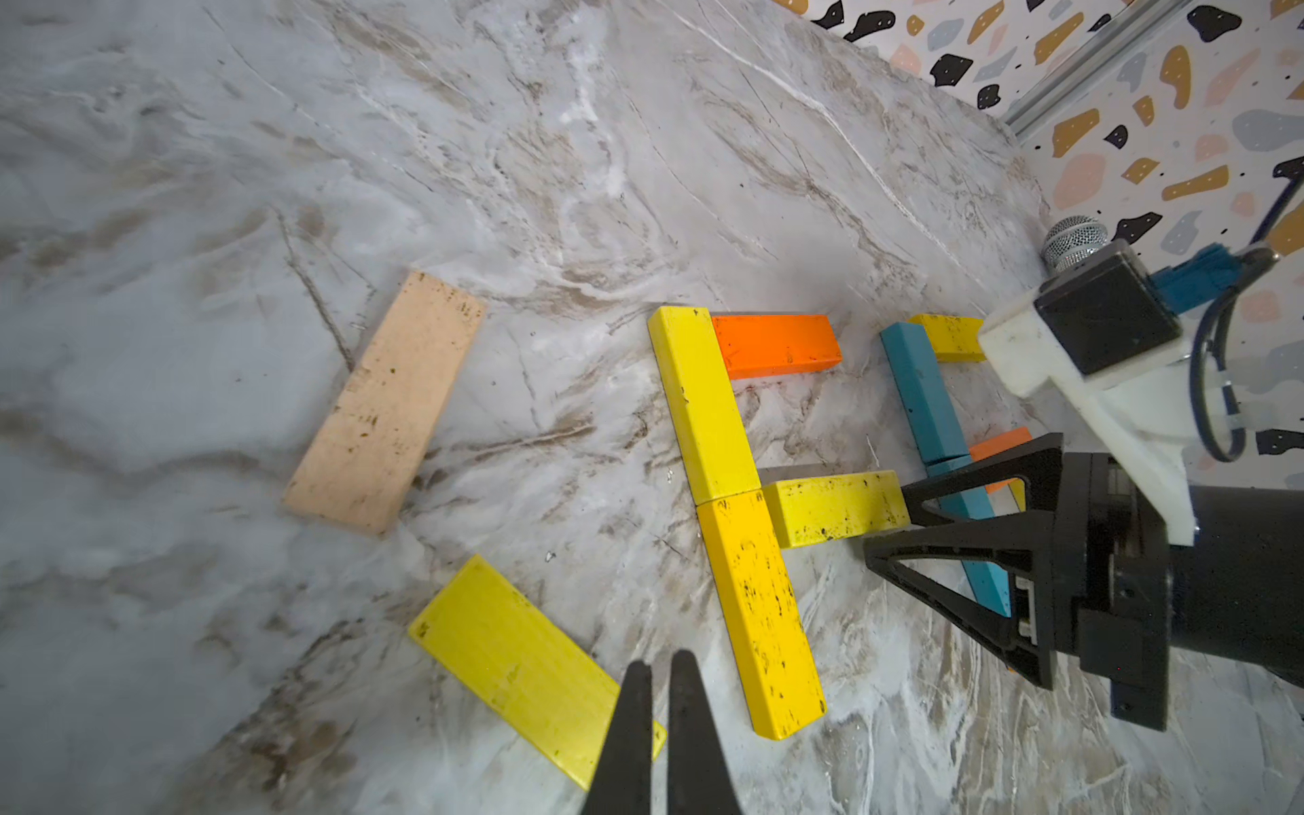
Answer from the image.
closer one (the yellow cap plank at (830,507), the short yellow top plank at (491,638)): The short yellow top plank
